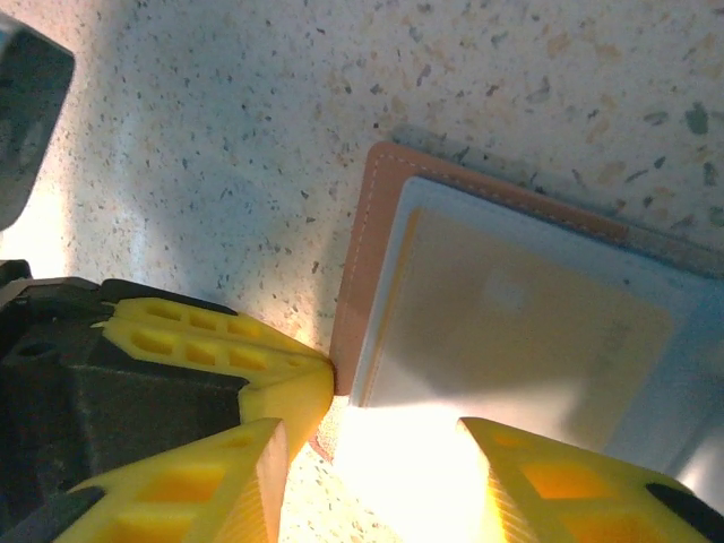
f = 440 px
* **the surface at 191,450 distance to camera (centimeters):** 7.5
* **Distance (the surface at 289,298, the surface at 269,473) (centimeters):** 7.3
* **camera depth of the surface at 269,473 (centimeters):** 7.9
